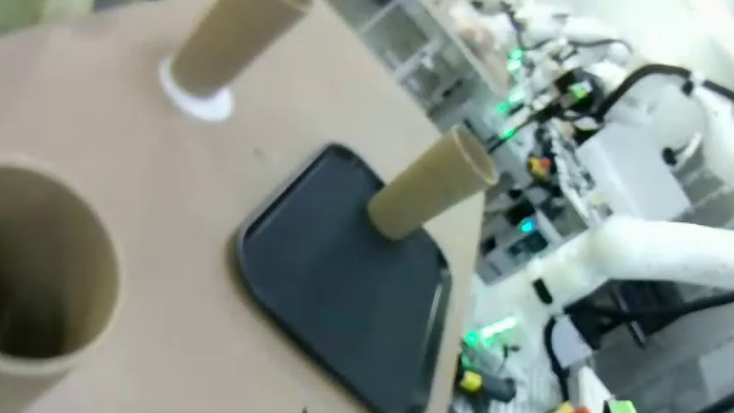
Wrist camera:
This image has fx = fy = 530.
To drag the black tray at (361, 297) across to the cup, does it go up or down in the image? Up
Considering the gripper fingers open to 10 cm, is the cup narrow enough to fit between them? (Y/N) Y
